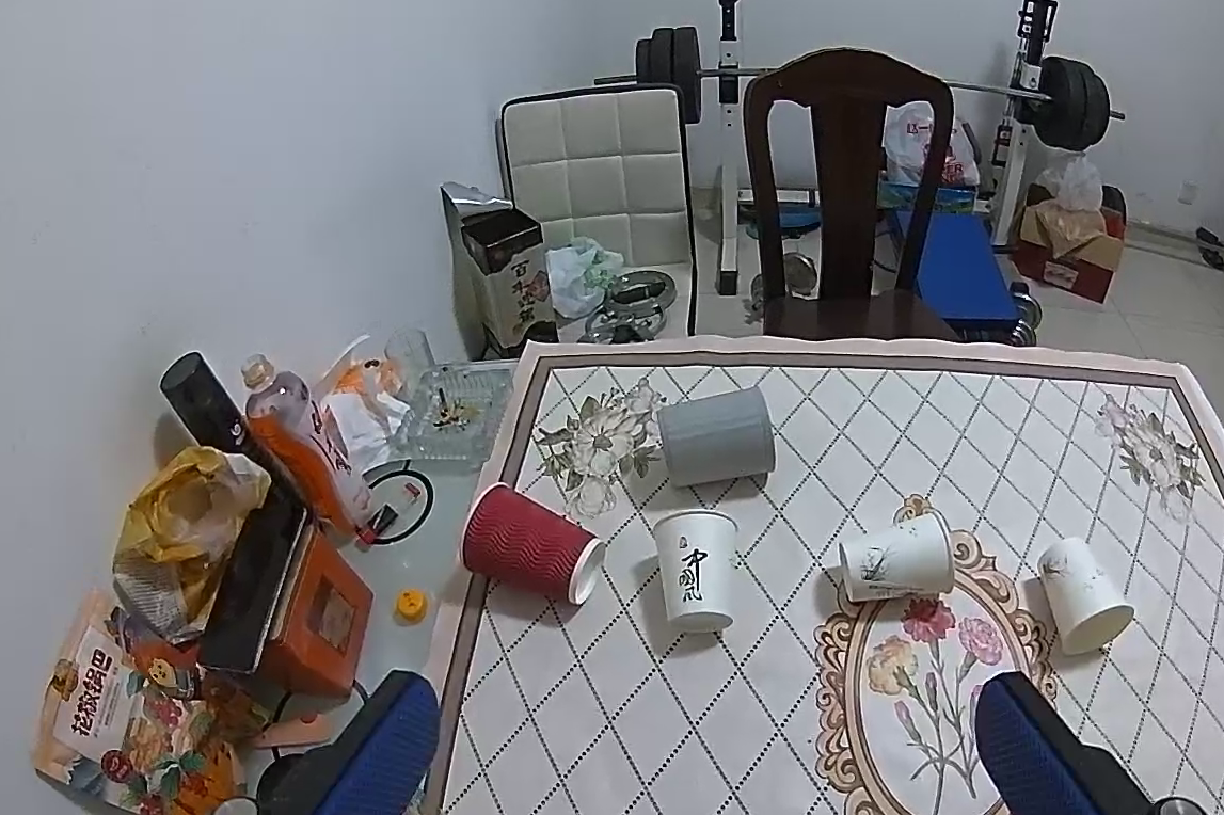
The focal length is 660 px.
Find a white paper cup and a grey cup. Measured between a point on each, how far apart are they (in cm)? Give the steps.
White paper cup: pixel (908, 558), depth ≈ 52.3 cm
Grey cup: pixel (712, 437), depth ≈ 60.2 cm
Offset across the image ≈ 19.2 cm
Depth offset = 60.2 - 52.3 = 7.9 cm
Distance = √(offset across the image² + depth offset²) = √(19.2² + 7.9²) = 20.8 cm
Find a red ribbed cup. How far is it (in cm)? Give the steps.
Position in the image: (523, 543)
Edge pixels: (520, 586), (546, 507)
Size in pixels = √((546 - 520)² + (586 - 507)²) = 83 px
Actual size ≈ 7.2 cm
Distance from the camera = focal length · actual size / size in pixels = 660 · 7.2 / 83 = 57.3 cm
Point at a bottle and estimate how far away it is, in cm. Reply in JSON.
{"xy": [285, 418], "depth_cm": 51.3}
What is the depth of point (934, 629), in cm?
54.3
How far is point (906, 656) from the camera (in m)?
0.529
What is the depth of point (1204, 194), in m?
2.088
